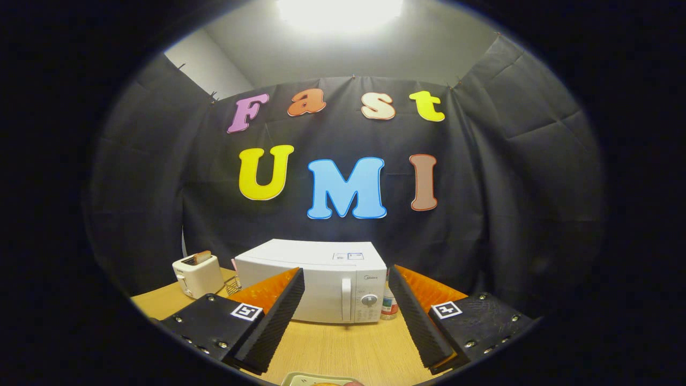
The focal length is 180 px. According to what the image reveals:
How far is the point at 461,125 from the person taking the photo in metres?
0.747

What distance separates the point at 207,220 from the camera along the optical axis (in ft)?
2.404

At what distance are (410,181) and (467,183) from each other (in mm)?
301

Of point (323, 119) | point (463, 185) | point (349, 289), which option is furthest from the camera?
point (323, 119)

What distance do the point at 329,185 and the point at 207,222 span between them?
0.723 metres

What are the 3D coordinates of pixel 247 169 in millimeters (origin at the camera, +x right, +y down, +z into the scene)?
(-517, -179, 786)

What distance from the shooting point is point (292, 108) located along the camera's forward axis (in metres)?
0.829

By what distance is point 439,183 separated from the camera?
75.9 centimetres

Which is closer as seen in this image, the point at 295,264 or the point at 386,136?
the point at 295,264

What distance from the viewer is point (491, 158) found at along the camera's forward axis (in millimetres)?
596

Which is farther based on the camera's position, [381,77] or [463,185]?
[381,77]

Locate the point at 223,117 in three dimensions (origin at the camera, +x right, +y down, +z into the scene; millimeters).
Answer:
(-821, -624, 814)

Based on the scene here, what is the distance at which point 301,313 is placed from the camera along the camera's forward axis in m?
0.373

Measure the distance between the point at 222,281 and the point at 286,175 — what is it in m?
0.646

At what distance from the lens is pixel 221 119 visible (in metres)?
0.811

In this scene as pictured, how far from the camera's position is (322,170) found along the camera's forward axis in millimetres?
782

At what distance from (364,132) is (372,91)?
0.344 metres

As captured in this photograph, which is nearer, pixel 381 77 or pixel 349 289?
pixel 349 289

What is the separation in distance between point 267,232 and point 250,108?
0.868m

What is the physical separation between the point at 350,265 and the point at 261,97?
1176 millimetres

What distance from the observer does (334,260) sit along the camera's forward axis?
0.421 meters

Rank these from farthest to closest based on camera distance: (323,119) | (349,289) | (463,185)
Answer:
(323,119), (463,185), (349,289)

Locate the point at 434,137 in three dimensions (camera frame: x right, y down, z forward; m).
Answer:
(0.447, -0.371, 0.778)
